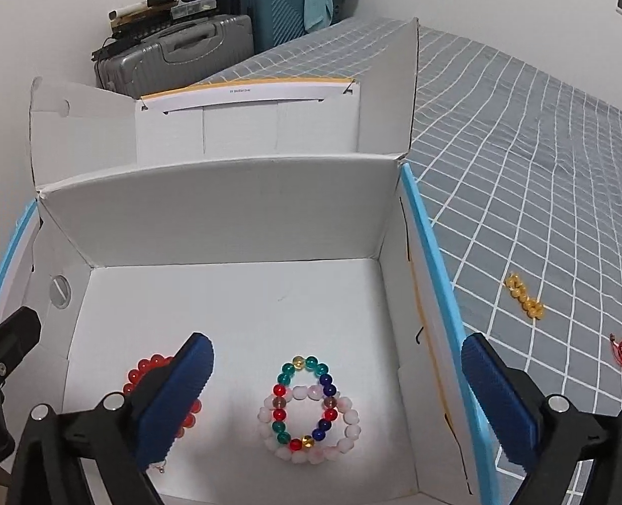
What depth would a depth sensor at the camera report for pixel column 80, row 282?
27.7 centimeters
Is it more than 100 centimeters from the camera to pixel column 236, row 73?
No
In this picture, how far from the camera is pixel column 492, row 248?
31.8 centimeters
Find the depth of pixel column 162, row 181.
21.9 centimeters
Checking: how far is pixel column 386, row 229 from my camera right now?
26.5 centimeters
Estimate how far pixel column 162, row 181 lies from pixel column 80, row 282 in the physical scene.
17.8 centimeters
Of pixel column 435, row 154 and pixel column 113, row 183, which sits deeper in the scene?
Pixel column 435, row 154
How far does pixel column 236, row 73 sit from pixel column 113, row 183?
57.9 centimeters
